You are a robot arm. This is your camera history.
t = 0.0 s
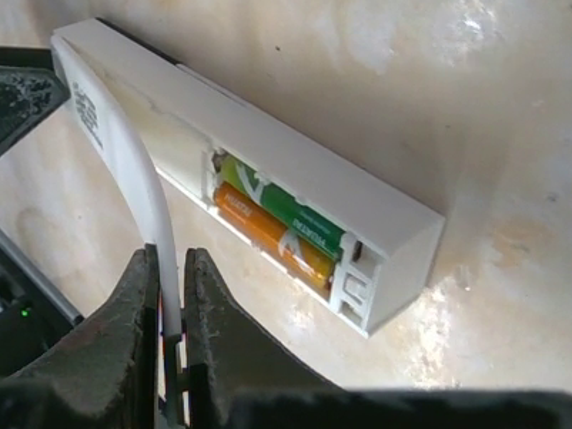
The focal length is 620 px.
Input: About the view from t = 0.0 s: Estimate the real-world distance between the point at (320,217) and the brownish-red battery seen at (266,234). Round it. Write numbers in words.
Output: one inch
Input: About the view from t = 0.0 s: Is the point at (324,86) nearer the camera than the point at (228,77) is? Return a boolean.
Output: true
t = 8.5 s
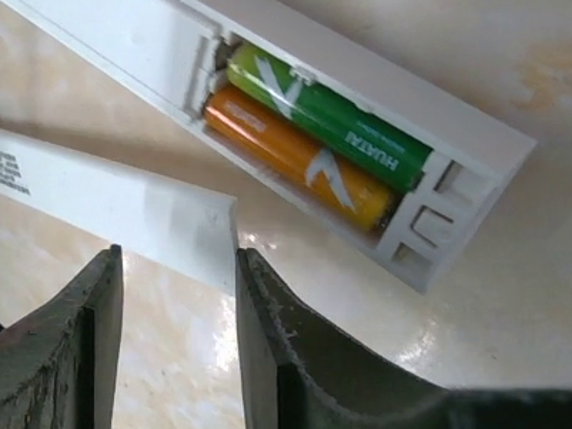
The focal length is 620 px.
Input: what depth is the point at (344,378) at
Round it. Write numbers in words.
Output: three inches
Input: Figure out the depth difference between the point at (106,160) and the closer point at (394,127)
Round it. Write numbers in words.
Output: three inches
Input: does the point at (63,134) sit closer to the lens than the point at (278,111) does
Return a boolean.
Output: false
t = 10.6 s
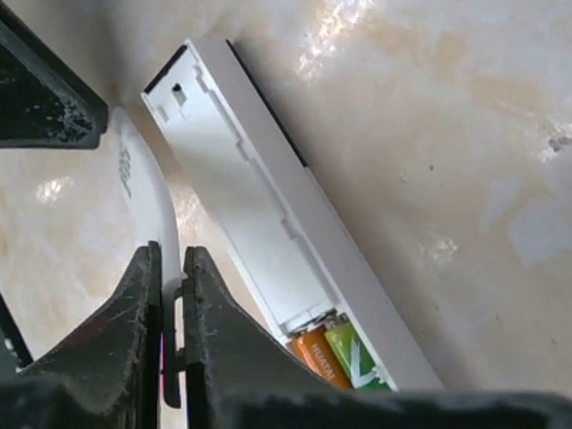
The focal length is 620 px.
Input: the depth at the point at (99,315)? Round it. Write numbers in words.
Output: four inches
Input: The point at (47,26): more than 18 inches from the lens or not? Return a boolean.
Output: false
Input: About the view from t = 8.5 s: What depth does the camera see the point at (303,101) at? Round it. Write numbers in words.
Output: five inches
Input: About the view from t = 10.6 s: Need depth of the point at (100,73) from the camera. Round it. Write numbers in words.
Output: ten inches
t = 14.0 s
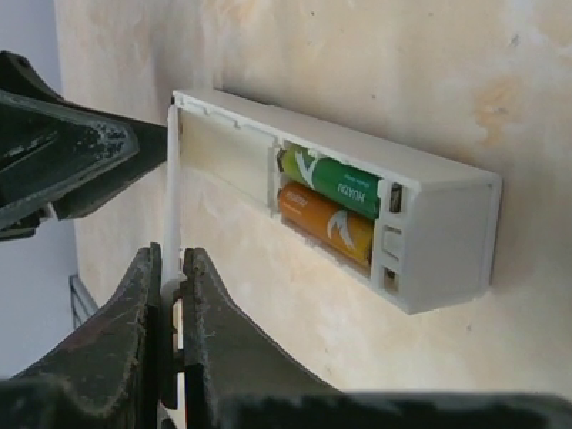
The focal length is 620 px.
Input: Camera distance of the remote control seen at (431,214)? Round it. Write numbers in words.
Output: five inches
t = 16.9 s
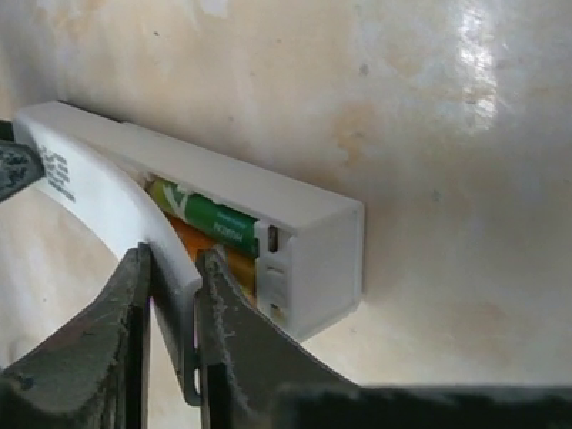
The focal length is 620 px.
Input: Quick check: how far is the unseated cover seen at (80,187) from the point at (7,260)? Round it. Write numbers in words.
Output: nine inches
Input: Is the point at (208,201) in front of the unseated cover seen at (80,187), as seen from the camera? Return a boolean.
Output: true
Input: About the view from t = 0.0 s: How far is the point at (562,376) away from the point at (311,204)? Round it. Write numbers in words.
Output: three inches
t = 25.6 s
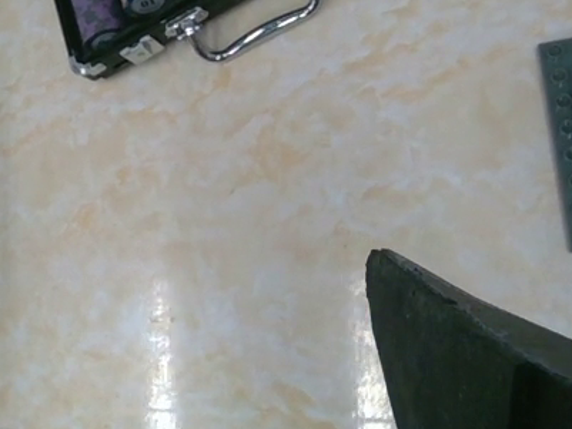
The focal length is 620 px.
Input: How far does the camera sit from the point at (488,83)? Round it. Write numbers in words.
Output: sixteen inches
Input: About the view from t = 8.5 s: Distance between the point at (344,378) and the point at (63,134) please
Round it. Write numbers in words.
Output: six inches
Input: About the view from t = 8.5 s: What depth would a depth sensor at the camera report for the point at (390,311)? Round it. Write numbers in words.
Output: six inches
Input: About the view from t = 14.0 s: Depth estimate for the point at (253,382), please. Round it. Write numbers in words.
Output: three inches
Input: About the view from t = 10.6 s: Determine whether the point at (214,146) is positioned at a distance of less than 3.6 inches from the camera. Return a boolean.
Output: false
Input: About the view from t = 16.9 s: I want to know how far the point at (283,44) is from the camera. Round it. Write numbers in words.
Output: six inches
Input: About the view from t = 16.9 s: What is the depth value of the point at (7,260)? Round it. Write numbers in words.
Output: fourteen inches
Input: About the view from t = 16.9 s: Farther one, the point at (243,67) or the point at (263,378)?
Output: the point at (243,67)
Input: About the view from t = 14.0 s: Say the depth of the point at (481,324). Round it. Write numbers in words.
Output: six inches
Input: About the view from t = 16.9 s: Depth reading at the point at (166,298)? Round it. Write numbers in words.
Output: five inches
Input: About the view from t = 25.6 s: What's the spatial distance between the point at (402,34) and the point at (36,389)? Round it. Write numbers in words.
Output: fifteen inches
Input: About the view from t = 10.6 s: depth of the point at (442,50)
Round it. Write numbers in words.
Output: six inches
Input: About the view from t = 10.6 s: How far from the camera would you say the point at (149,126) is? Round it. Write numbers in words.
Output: nine inches
